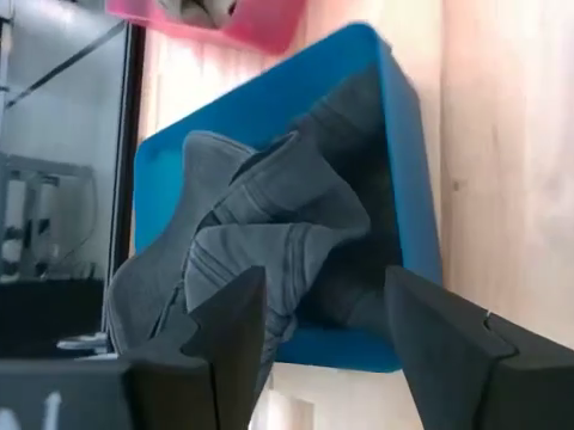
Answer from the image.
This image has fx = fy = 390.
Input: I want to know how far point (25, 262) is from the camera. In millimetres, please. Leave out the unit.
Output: 2686
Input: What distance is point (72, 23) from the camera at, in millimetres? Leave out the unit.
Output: 3119
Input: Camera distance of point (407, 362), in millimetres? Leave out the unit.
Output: 90
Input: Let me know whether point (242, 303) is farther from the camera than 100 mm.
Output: no
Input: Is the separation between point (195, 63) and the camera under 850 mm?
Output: yes
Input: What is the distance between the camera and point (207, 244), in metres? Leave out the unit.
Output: 0.234
